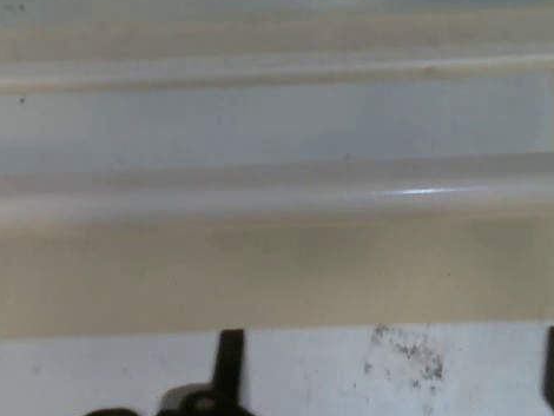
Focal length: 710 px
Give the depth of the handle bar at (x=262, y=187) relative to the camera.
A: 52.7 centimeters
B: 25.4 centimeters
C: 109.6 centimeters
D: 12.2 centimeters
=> B
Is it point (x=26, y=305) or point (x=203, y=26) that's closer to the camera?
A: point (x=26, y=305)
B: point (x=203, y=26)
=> A
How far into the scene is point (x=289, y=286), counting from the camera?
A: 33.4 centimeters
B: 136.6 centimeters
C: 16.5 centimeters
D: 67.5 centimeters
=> A
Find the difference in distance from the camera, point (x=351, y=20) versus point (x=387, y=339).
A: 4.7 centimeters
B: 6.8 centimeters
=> B
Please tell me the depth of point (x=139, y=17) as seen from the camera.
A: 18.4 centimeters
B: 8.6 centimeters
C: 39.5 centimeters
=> C
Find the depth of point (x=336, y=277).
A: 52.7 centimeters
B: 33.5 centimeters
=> B
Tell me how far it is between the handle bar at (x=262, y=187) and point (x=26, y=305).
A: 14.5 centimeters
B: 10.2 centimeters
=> A
